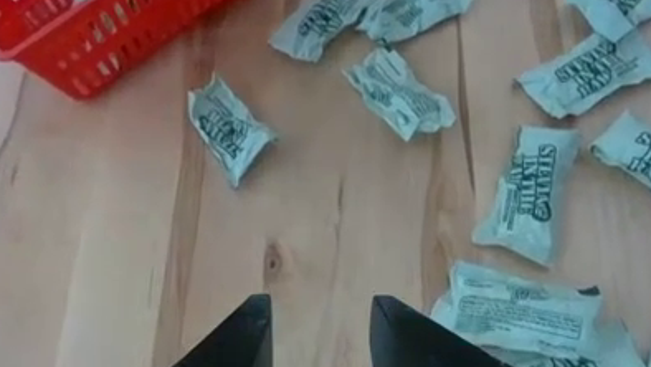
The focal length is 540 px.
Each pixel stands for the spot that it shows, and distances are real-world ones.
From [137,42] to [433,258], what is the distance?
174mm

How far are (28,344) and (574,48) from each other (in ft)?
0.890

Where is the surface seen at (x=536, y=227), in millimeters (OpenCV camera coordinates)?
(80, 17, 213)

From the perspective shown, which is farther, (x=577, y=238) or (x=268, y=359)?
(x=577, y=238)

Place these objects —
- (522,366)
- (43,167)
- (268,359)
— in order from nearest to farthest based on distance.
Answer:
(268,359) < (522,366) < (43,167)

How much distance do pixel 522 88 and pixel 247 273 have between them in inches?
5.71

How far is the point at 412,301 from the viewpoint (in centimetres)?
21.1

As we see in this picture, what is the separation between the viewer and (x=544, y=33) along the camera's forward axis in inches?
10.27

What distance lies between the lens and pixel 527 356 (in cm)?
19.2

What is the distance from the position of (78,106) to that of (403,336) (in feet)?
0.789

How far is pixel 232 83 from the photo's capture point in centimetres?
26.6

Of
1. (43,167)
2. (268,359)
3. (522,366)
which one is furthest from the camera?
(43,167)

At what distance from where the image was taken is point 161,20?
0.262m

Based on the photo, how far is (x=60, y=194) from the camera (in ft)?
0.811

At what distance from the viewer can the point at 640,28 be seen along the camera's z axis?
25.6 centimetres

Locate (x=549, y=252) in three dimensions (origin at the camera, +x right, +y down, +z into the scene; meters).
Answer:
(0.085, 0.027, 0.212)

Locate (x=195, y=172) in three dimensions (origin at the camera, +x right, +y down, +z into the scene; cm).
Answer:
(-6.1, -0.5, 24.5)

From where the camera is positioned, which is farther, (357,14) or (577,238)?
(357,14)

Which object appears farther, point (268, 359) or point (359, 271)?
point (359, 271)

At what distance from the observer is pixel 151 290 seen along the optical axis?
222mm

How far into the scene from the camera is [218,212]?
0.235m

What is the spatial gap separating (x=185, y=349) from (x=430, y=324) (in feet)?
0.482

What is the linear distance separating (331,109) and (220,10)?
8.9 cm
